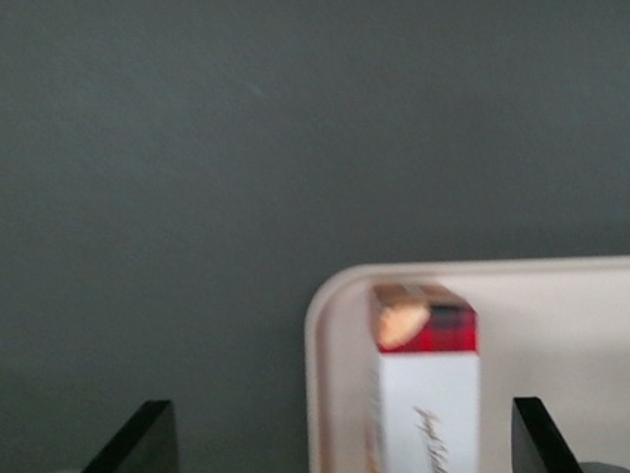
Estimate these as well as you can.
1. What depth would a depth sensor at the camera report for the spot at pixel <79, 219>? Tell me briefly.
Estimated at 0.304 metres.
2. Which lies at a shorter distance from the camera: the box at <425, 439> or the spot at pixel <152, 225>? Answer in a sentence.
That's the box at <425, 439>.
3. Can you tell how far the spot at pixel <183, 94> is from the camera? Tell me briefly.
About 0.298 metres.
4. Quick one: depth of the spot at pixel <409, 75>? Tell me briefly.
0.289 metres, roughly.
5. For this image, determine the depth of the spot at pixel <449, 469>. Answer in a sentence.
I'd estimate 0.219 metres.
6. How much distance separates the camera from the spot at pixel <265, 374>? Tell me briefly.
Depth: 0.301 metres.
7. Would you say the spot at pixel <406, 417> lies more than 0.3 metres from where the camera is? Reply YES or NO.
NO.
8. How far apart, point to point, are the spot at pixel <406, 417> and the box at <425, 439>? Answer in a sentence.
I'd say 0.011 metres.
